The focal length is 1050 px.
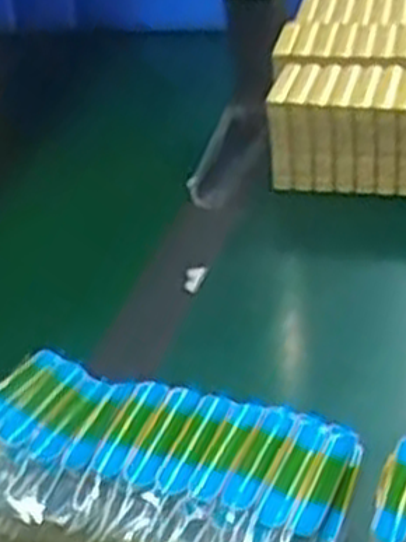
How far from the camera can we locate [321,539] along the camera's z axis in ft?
1.40

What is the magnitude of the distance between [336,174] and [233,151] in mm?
114

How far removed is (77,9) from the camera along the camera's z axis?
1.10m

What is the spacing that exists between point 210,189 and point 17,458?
39.5 centimetres

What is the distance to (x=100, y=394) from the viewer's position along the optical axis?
50.0 cm

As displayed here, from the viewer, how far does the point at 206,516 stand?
0.43 meters

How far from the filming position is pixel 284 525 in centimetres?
42.7

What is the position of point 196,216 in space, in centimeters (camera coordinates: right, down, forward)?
(-0.4, -3.9, 78.3)

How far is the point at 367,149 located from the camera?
0.77 meters

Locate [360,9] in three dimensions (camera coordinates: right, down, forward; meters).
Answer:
(0.130, -0.212, 0.884)

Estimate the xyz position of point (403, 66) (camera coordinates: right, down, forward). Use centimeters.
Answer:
(14.9, -15.0, 79.2)

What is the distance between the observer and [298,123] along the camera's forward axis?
76.9 cm

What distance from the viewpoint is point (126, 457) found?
455 millimetres

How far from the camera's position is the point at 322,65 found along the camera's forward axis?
2.654 ft
